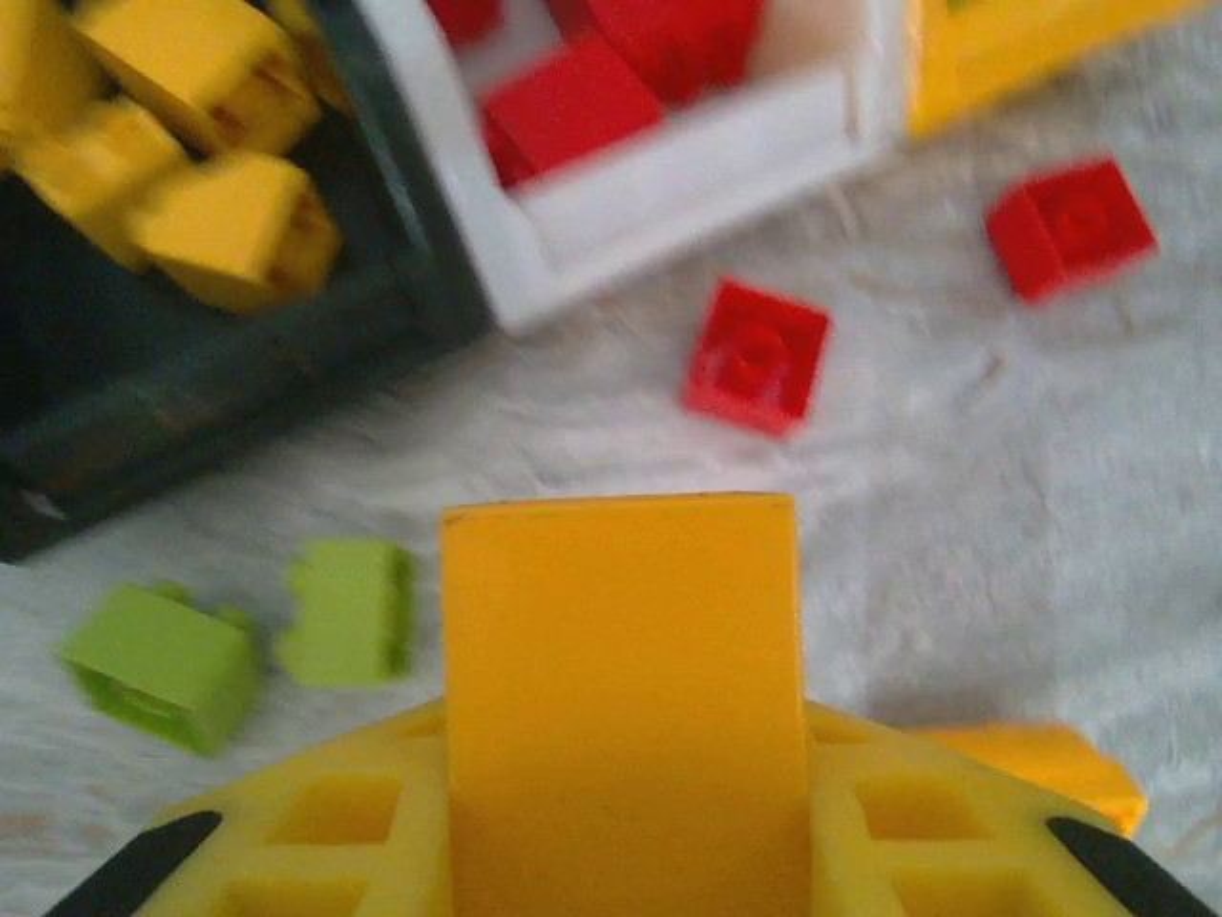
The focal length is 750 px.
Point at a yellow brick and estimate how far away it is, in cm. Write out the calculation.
Position in the image: (239, 228)
Endpoints: (163, 267), (322, 202)
Size in the image = √((322 - 163)² + (267 - 202)²) = 172 px
True size ≈ 4.2 cm
Depth = focal length · true size / size in the image = 750 · 4.2 / 172 = 18.3 cm
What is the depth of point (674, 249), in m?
0.190
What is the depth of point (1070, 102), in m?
0.244
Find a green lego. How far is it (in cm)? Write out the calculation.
Position in the image: (163, 667)
Endpoints: (85, 625), (255, 699)
Size in the image = √((255 - 85)² + (699 - 625)²) = 185 px
True size ≈ 4.0 cm
Depth = focal length · true size / size in the image = 750 · 4.0 / 185 = 16.2 cm
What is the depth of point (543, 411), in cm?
20.7
